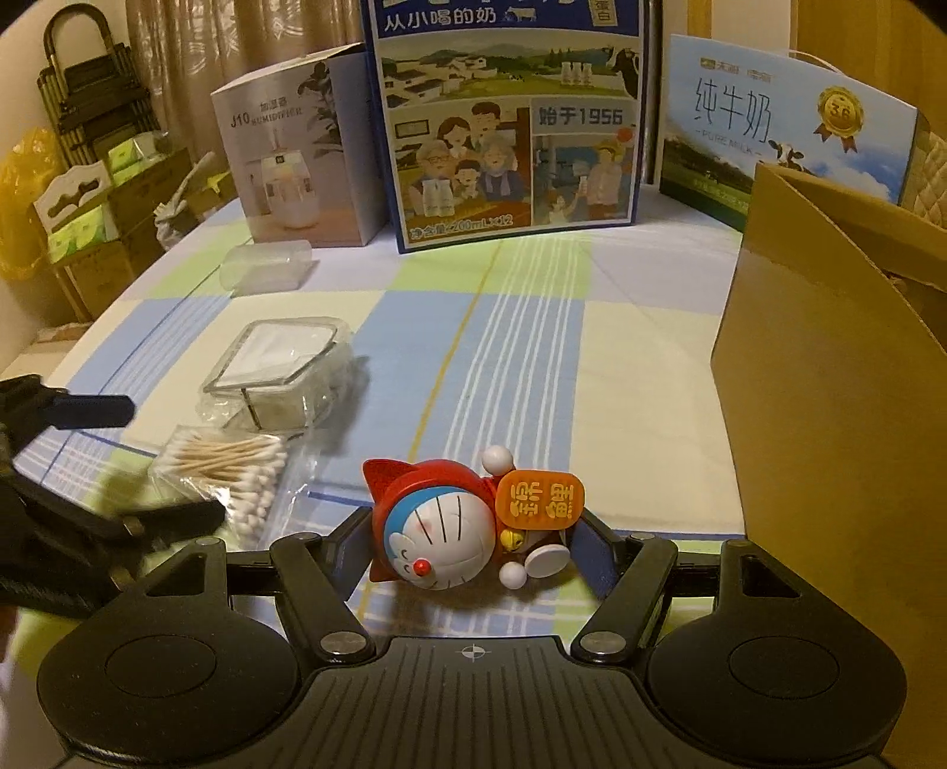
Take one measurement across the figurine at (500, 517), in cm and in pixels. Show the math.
Physical size ~ 5.9 cm
Edges: (372, 518), (577, 517)
Size in the image = sqrt((577 - 372)**2 + (518 - 517)**2) = 205 px
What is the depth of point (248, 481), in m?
0.188
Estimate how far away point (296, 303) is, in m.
0.315
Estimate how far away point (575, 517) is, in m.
0.124
